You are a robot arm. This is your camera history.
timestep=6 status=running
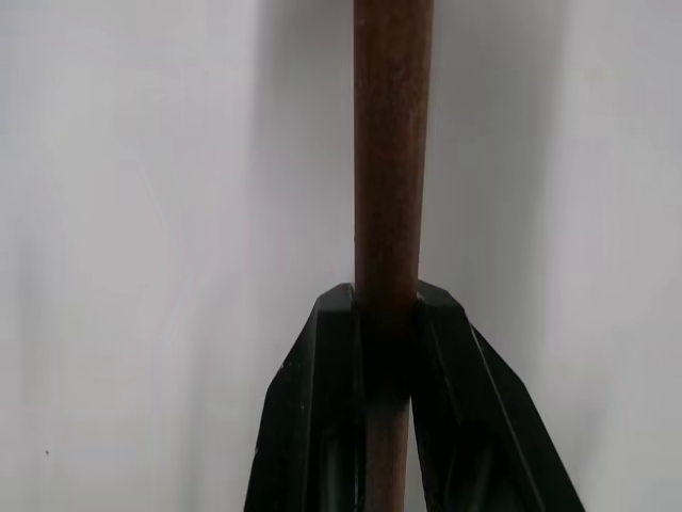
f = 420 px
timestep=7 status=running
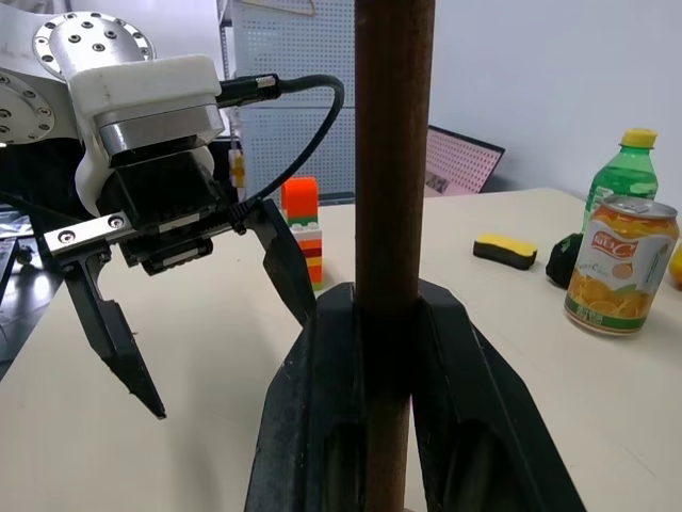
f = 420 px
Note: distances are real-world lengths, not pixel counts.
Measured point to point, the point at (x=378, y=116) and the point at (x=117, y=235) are 15.1 centimetres apart.
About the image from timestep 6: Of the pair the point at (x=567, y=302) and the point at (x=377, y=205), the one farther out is the point at (x=567, y=302).
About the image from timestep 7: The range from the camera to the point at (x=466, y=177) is 94.6 centimetres.
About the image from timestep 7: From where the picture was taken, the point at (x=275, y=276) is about 20.8 centimetres away.
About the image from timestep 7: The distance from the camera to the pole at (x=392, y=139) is 6.9 centimetres.
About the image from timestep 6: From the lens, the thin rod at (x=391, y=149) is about 6.9 centimetres away.
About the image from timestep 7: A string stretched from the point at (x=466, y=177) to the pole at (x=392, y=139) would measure 93.7 centimetres.
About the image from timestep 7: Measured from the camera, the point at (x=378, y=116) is 6.9 centimetres away.
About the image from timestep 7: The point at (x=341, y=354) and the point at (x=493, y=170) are 91.5 centimetres apart.
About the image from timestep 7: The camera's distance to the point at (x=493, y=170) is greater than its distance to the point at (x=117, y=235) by 71.5 centimetres.
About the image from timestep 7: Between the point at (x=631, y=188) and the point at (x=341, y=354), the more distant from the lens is the point at (x=631, y=188).
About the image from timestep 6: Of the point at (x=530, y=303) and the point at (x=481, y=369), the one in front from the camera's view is the point at (x=481, y=369).
